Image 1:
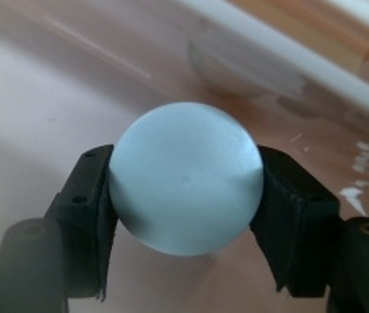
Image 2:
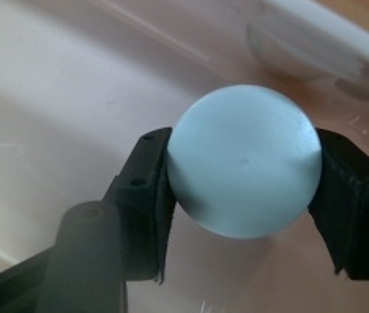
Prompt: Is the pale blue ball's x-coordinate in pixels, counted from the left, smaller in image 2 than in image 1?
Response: No.

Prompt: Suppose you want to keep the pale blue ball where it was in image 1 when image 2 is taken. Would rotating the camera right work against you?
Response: No.

